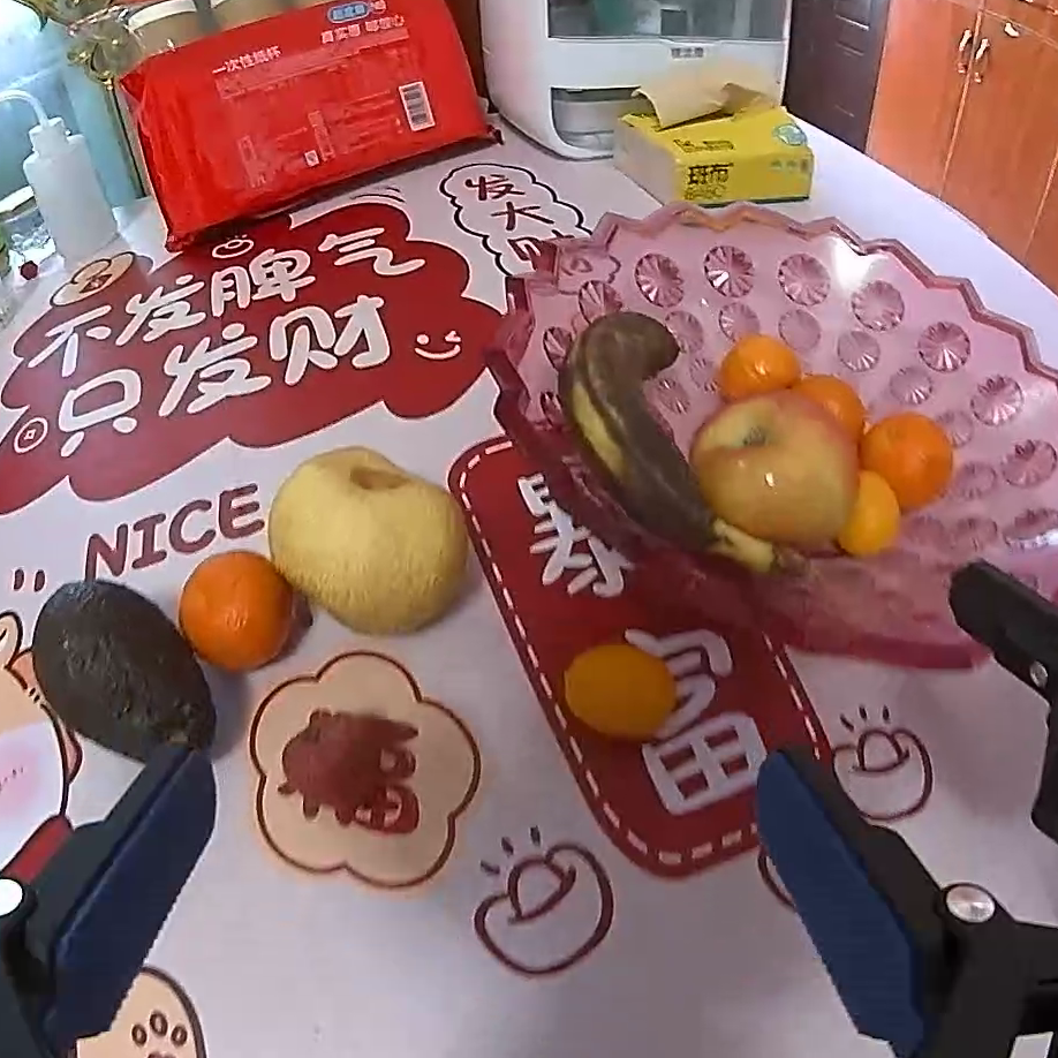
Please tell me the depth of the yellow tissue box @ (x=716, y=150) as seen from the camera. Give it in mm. About 433 mm.
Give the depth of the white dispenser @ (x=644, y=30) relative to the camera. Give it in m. About 0.440 m.
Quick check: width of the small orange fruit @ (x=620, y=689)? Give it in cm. About 3.7 cm.
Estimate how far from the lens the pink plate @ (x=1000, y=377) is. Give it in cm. About 27.0 cm.
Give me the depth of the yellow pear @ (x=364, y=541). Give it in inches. About 8.9 in.
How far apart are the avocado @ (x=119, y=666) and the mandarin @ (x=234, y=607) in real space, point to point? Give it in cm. About 4.7 cm.
